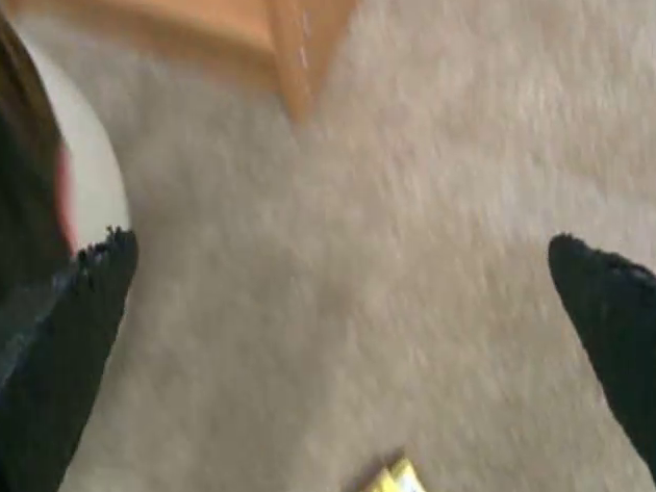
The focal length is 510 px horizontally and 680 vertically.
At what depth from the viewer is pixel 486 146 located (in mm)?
437

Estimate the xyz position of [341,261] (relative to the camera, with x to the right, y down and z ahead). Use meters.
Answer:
(0.010, 0.010, 0.413)

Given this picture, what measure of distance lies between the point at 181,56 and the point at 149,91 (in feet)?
0.144

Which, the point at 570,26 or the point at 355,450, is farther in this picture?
the point at 570,26

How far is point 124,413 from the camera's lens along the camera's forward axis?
0.387 metres

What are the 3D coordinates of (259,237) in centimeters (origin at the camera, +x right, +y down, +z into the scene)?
(-5.9, -0.5, 43.0)

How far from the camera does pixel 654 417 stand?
91 mm

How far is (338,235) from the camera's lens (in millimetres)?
422

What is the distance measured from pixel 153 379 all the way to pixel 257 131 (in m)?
0.192

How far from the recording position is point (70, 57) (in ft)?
1.802

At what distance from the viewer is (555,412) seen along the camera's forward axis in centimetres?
35.1

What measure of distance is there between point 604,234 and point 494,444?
6.01 inches

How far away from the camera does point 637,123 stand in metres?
0.424

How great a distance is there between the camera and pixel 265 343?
0.393 m

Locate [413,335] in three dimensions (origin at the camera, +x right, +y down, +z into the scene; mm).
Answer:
(64, 51, 382)

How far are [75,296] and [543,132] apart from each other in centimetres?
41.7

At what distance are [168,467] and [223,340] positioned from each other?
0.268 ft

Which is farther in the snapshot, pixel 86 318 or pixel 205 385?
pixel 205 385

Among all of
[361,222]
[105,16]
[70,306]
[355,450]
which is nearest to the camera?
[70,306]

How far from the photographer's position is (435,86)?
46.8cm

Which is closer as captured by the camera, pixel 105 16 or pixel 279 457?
pixel 279 457

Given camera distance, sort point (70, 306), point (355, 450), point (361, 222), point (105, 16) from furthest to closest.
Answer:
1. point (105, 16)
2. point (361, 222)
3. point (355, 450)
4. point (70, 306)

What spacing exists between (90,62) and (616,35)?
0.523 meters
